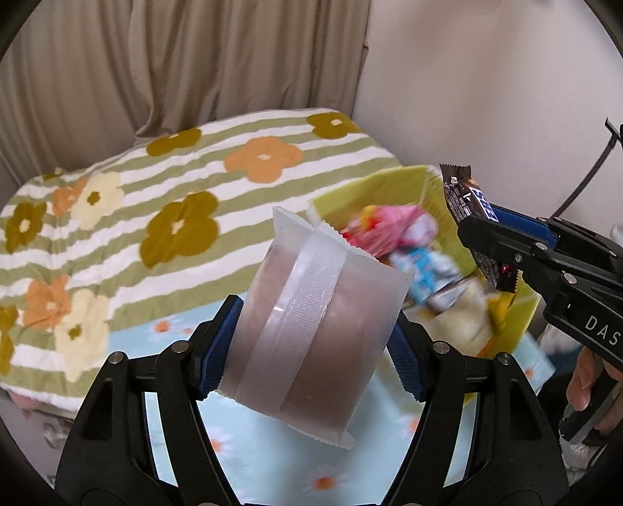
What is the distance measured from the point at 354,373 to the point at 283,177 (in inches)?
30.11

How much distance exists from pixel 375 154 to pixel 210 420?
0.968 metres

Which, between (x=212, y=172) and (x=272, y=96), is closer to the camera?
(x=212, y=172)

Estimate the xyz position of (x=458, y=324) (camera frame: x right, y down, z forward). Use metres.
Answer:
(0.148, 0.088, 0.199)

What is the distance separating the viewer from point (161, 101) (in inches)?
33.36

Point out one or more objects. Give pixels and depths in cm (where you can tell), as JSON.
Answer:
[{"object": "light blue flowered cloth", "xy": [273, 448]}, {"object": "yellow-green box", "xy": [389, 187], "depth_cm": 38.0}, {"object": "bar", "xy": [463, 210], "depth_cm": 11.4}, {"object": "frosted translucent snack packet", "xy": [315, 335], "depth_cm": 8.6}]

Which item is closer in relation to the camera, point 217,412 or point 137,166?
point 217,412

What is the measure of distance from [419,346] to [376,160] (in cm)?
88.9

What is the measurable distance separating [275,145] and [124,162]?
67.0 centimetres

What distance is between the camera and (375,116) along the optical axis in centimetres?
114.2

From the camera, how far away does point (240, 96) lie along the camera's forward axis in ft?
3.462

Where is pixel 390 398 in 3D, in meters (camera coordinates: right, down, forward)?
(0.107, 0.220, 0.262)

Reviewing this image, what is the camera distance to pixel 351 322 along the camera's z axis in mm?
91

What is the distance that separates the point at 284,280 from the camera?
0.093m

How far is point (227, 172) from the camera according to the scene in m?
0.790

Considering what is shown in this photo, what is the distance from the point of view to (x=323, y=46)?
3.211ft

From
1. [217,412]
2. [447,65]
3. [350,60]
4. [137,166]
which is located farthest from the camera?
[350,60]

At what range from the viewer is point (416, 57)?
74.0cm
